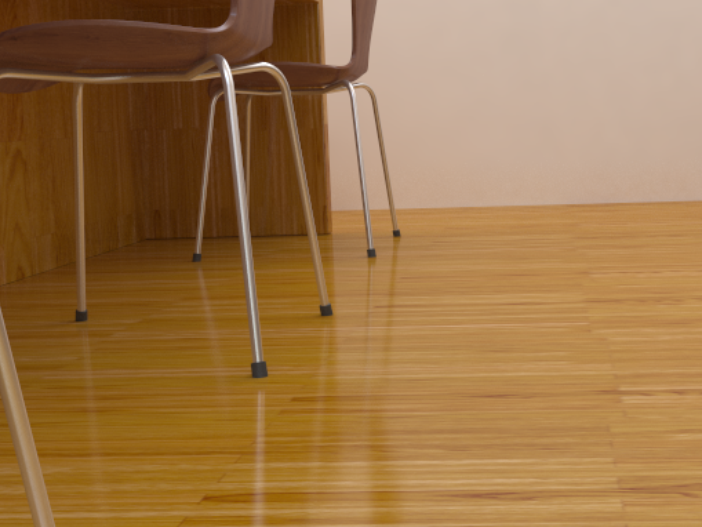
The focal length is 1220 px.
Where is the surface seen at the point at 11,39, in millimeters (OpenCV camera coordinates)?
(-376, -251, 1404)

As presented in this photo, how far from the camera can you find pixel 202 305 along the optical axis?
1.92m

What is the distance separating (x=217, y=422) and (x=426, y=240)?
1.61 meters

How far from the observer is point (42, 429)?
3.89 feet

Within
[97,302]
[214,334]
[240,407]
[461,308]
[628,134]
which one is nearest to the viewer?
[240,407]

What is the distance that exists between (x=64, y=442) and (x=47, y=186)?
4.68ft

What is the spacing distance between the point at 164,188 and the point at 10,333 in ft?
4.31

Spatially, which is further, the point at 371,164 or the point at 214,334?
the point at 371,164

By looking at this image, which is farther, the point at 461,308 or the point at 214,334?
the point at 461,308

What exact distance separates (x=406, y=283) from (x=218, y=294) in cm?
31

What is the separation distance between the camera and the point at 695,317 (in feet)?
5.25

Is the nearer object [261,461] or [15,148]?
[261,461]

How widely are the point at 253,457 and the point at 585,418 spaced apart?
11.9 inches

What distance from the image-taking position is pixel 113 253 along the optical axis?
277 cm

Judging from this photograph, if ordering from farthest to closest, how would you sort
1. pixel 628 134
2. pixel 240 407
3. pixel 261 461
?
1. pixel 628 134
2. pixel 240 407
3. pixel 261 461

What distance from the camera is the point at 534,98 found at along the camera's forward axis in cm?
361

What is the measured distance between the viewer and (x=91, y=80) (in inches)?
61.3

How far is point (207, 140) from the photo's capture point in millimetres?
2539

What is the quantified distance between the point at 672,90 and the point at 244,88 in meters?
1.51

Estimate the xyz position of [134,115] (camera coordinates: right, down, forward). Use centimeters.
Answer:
(-51, -36, 299)

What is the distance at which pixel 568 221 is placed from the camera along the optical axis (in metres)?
3.08

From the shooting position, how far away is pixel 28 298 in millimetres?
2093

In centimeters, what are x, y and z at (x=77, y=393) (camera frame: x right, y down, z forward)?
(-29, 14, 134)
